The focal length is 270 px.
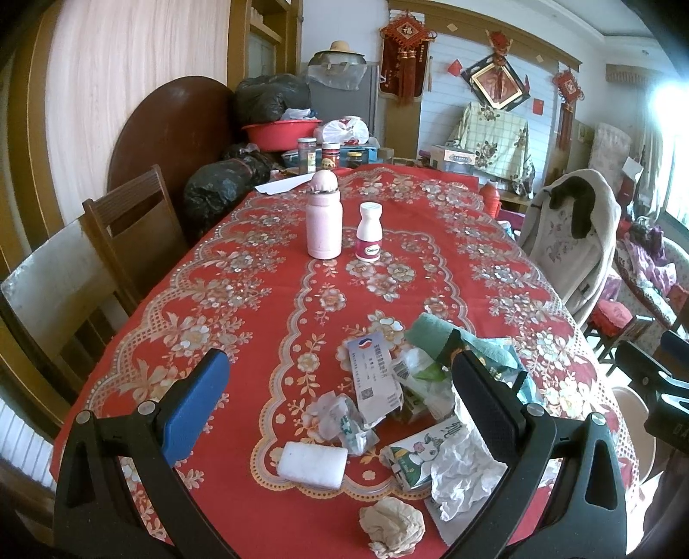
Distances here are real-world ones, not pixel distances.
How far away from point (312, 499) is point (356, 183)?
0.93m

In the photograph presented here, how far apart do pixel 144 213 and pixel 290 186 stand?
1.898 ft

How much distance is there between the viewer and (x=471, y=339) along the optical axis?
0.841ft

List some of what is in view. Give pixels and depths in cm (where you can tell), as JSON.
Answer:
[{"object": "crumpled wrapper", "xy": [340, 419], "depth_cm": 23.3}, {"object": "white crumpled sheet", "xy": [463, 473], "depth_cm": 17.1}, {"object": "pink flask", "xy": [324, 219], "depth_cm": 47.5}, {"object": "green cloth", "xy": [435, 333], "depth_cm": 28.4}, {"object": "white pill bottle", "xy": [369, 232], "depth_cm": 48.9}, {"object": "crumpled beige paper ball", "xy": [392, 525]}]

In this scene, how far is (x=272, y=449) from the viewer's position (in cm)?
22.8

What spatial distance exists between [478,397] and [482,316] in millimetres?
366

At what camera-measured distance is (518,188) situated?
254.2cm

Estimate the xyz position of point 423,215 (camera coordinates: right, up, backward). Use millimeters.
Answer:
(246, 194, -742)

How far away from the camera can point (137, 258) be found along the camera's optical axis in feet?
2.27

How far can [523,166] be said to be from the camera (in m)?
2.36

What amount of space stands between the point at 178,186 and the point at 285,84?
799mm

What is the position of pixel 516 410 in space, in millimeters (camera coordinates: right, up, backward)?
(55, -41, -63)

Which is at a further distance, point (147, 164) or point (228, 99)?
point (228, 99)

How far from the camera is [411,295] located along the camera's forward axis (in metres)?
0.44

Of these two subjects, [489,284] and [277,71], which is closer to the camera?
[489,284]

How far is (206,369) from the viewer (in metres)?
0.09

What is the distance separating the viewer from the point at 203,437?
8.92 inches

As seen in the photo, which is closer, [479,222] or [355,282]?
[355,282]
